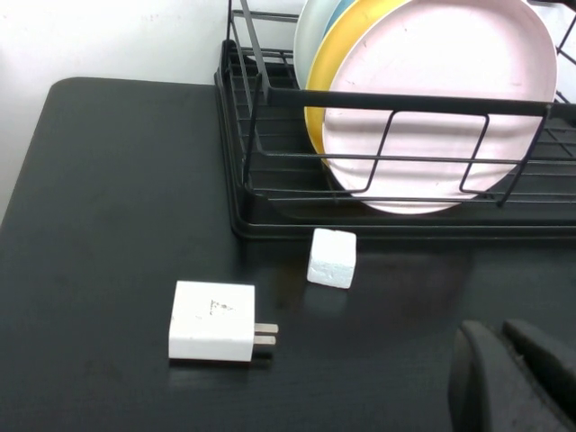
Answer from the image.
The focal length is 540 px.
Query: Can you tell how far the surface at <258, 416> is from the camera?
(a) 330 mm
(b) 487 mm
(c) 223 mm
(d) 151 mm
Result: (a) 330 mm
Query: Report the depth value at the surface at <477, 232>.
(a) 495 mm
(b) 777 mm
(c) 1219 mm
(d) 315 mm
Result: (a) 495 mm
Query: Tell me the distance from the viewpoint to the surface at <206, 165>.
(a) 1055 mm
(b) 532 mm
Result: (b) 532 mm
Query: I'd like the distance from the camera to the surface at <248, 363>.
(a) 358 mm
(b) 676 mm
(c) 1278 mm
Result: (a) 358 mm
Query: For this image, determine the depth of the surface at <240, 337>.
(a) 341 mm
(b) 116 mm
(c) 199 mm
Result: (a) 341 mm
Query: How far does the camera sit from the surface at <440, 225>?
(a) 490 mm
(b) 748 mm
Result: (a) 490 mm
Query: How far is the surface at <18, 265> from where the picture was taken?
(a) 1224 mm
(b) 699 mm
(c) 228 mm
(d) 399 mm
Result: (d) 399 mm
